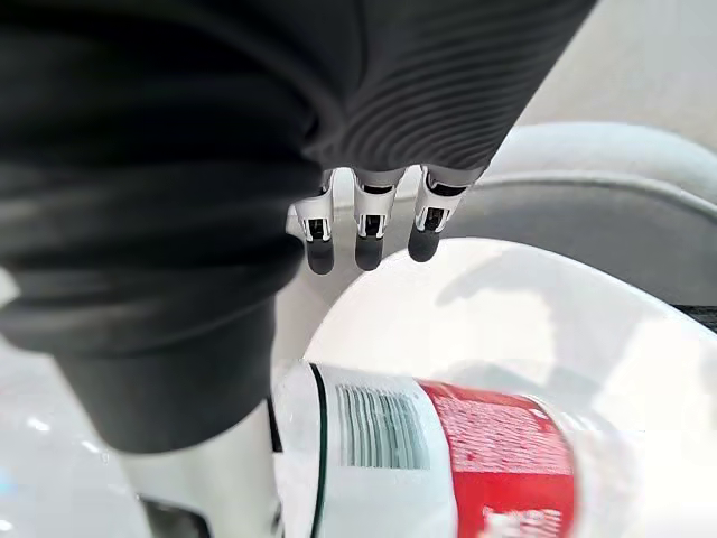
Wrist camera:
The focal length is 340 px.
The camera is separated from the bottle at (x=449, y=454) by 10.0 centimetres.
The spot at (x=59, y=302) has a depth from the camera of 4.7 centimetres.
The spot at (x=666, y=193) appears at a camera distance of 22.0 centimetres.
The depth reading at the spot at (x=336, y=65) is 4.8 centimetres.
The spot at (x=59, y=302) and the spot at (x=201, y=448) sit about 3.5 centimetres from each other.
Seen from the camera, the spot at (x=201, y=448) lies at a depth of 6.3 centimetres.
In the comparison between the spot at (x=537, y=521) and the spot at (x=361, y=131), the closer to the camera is the spot at (x=361, y=131).
